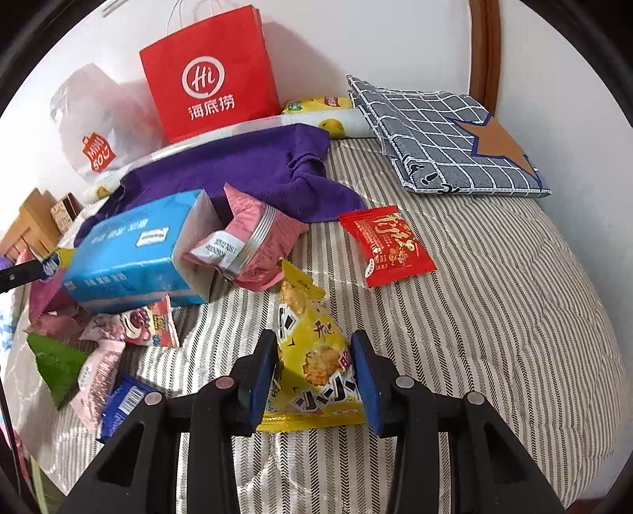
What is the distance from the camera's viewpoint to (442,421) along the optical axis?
0.204ft

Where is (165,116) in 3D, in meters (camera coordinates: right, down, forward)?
(-0.287, -0.309, 0.334)

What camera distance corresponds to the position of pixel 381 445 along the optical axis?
10.4cm

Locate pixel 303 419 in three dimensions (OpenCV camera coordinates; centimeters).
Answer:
(-0.5, 7.4, 10.9)

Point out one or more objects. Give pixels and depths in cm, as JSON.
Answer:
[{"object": "grey-striped quilted bed", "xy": [494, 316], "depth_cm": 14.0}, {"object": "purple cloth", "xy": [245, 174], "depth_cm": 29.2}, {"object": "small yellow foil snack packet", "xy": [312, 356], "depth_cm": 9.6}]

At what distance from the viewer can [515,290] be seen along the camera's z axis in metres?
0.150

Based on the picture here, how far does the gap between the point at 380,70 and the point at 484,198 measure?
37.3cm

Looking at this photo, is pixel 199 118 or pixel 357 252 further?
pixel 199 118

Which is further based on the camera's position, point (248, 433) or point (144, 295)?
point (144, 295)

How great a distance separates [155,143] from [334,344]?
1.772 ft

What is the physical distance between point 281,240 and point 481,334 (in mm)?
155

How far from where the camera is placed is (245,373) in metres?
0.083

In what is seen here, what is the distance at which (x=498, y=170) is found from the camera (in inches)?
8.85

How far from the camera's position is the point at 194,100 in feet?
1.053

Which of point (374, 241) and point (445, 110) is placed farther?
point (445, 110)

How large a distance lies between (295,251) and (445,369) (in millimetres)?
143

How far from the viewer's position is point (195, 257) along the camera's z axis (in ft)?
0.476

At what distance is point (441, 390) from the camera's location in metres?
0.117
